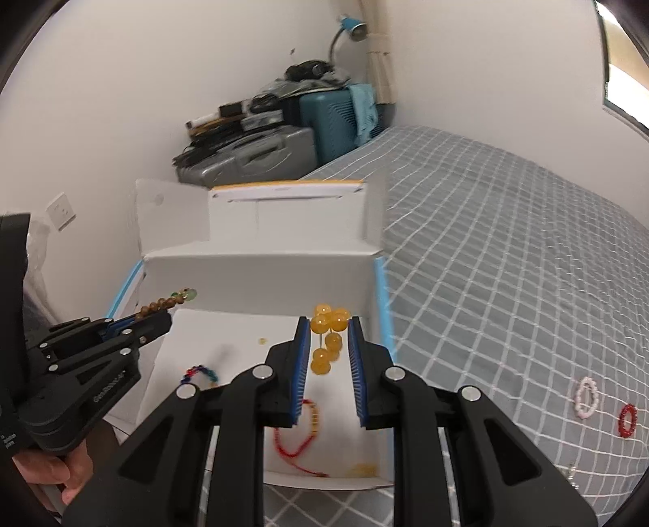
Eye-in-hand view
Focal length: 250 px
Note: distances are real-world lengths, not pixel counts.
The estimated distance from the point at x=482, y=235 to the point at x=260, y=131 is 72.6 cm.
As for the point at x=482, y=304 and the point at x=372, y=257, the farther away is the point at x=482, y=304.
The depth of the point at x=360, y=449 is 21.8 cm.
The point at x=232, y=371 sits 29.2 cm from the camera.
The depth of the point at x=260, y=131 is 71.9 cm.
